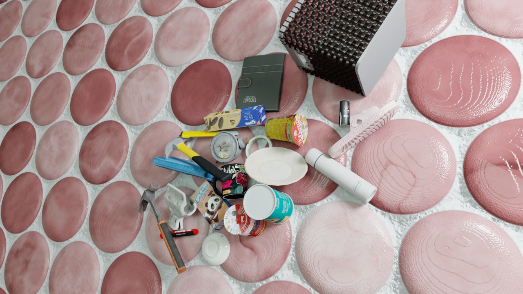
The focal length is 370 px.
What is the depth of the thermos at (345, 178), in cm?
107.8
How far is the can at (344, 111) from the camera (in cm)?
112.9
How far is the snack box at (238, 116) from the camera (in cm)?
126.4
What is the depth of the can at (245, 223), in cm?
112.6
